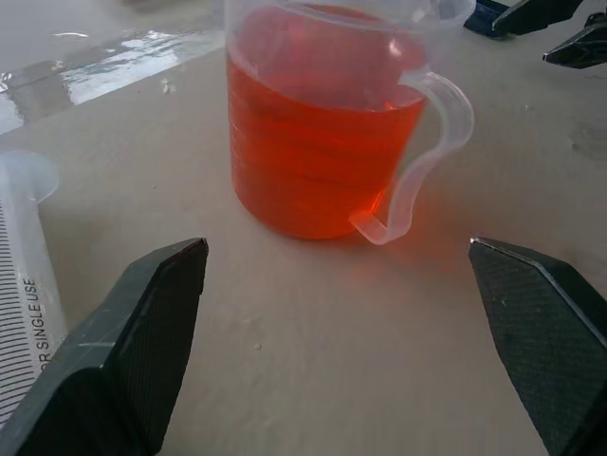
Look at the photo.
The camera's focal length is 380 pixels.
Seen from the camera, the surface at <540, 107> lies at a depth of 27.7 centimetres.
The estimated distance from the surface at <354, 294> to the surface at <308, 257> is 2.6 centimetres.
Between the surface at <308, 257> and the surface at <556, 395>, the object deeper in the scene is the surface at <308, 257>.
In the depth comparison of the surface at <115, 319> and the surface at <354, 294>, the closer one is the surface at <115, 319>.
